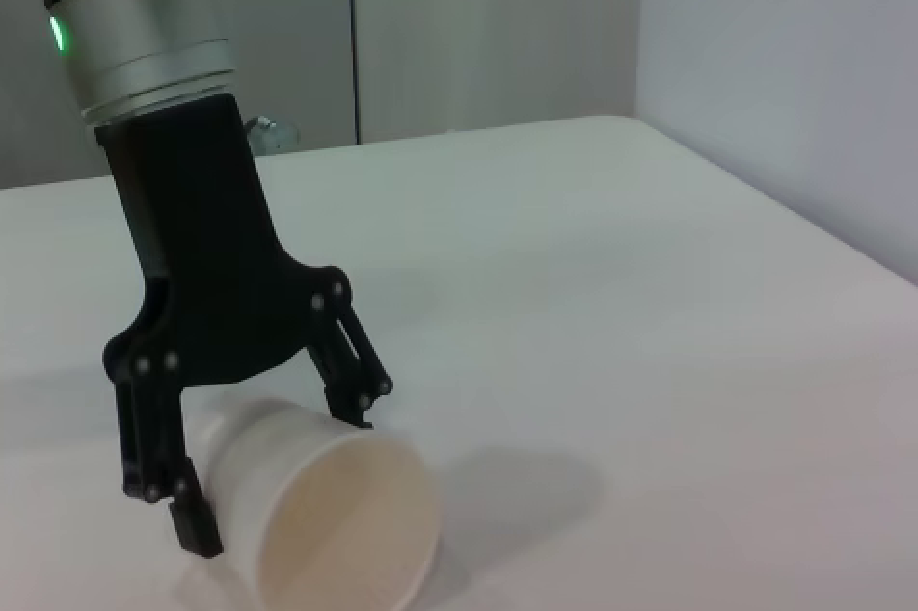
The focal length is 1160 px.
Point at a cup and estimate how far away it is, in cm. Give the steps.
Location: (313, 509)
Edges: (215, 509), (440, 509)
Size in pixels = 440 - 215 = 225 px
Actual size ~ 8.3 cm
Distance from the camera = focal length * actual size / size in pixels = 1160 * 8.3 / 225 = 42.8 cm
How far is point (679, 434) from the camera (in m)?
0.529
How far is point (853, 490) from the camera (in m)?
0.489
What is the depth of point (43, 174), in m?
2.055
